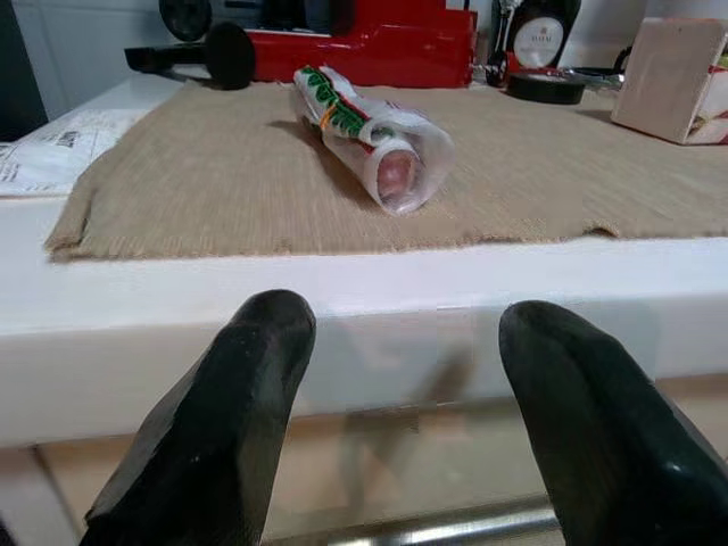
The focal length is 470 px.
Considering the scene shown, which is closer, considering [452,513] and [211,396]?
[211,396]

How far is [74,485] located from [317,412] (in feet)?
0.279

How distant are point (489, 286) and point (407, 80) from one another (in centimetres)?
37.9

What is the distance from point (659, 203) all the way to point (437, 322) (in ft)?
0.448

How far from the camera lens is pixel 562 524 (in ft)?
0.252

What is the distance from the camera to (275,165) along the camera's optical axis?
0.699 feet

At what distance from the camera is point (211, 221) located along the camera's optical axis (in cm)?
15.6

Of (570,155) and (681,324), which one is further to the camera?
(570,155)

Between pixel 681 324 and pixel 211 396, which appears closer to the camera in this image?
pixel 211 396

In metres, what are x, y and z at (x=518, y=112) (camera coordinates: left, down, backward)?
(-0.122, -0.131, -0.376)

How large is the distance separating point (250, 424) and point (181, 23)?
50.7 centimetres

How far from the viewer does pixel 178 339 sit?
11.6 centimetres

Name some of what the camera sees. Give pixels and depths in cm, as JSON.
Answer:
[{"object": "roll", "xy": [370, 138], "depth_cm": 17.2}]

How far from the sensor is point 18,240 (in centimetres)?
13.9

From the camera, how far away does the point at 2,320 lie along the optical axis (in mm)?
108

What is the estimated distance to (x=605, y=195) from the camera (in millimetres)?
206

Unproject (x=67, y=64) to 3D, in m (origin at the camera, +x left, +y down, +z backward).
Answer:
(0.373, -0.260, -0.571)

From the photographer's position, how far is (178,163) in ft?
0.675
